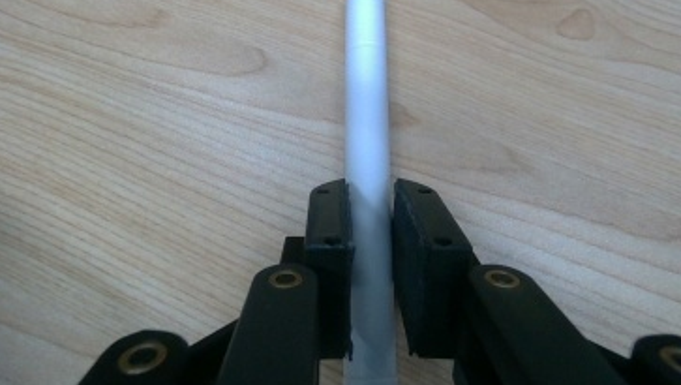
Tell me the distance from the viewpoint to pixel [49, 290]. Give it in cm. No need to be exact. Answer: about 11 cm
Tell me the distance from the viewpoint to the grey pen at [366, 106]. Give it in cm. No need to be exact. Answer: about 10 cm
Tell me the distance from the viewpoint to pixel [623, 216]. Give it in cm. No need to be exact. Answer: about 12 cm
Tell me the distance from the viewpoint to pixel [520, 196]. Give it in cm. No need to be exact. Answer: about 12 cm
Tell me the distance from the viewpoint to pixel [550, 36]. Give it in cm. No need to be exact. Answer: about 14 cm
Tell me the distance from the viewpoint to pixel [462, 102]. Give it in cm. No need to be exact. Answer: about 13 cm
